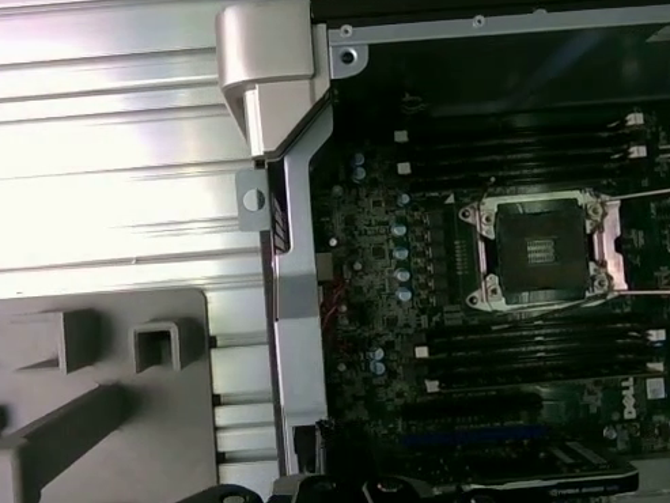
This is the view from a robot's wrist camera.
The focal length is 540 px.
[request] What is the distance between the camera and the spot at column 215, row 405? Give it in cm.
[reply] 36.0
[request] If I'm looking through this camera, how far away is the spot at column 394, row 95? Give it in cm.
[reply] 30.0
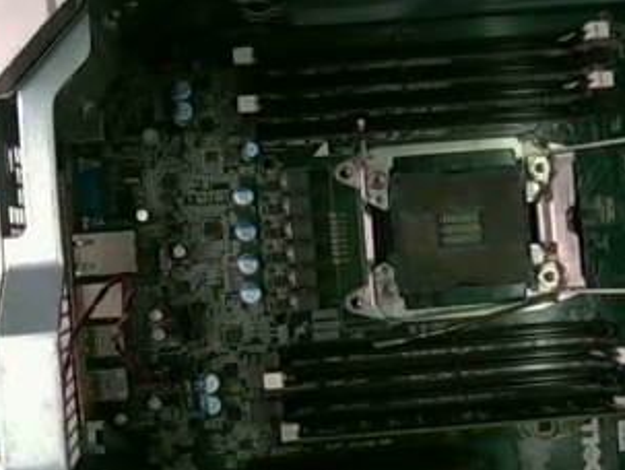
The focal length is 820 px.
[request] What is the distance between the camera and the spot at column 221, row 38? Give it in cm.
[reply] 33.6
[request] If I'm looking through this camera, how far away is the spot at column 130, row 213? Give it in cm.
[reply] 34.2
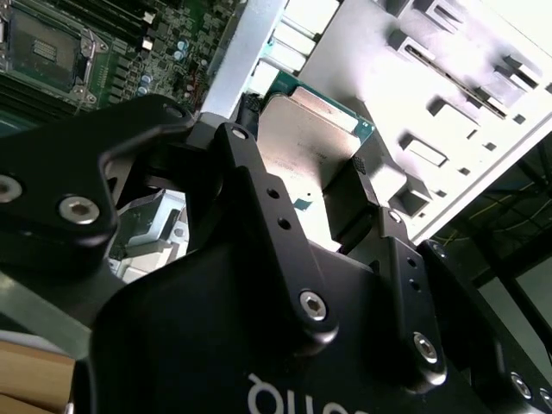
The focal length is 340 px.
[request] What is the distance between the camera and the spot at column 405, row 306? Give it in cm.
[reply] 8.3
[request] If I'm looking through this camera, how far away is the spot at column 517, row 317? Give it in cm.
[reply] 150.9
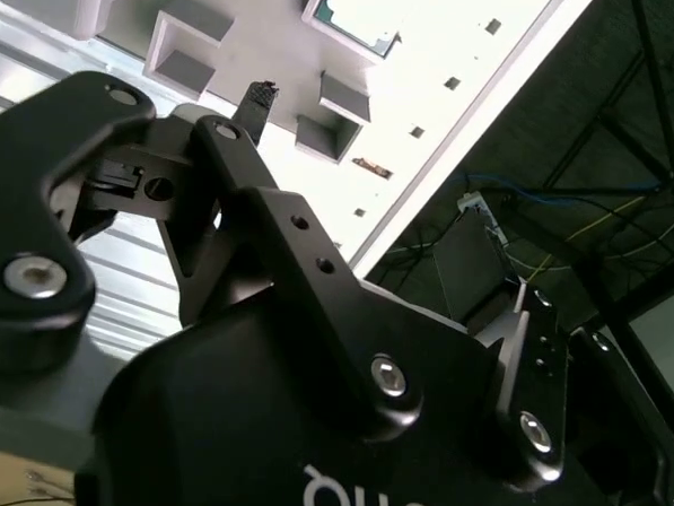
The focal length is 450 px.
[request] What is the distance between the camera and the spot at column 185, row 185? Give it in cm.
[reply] 10.3
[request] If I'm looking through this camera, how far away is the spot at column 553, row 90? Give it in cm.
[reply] 108.3
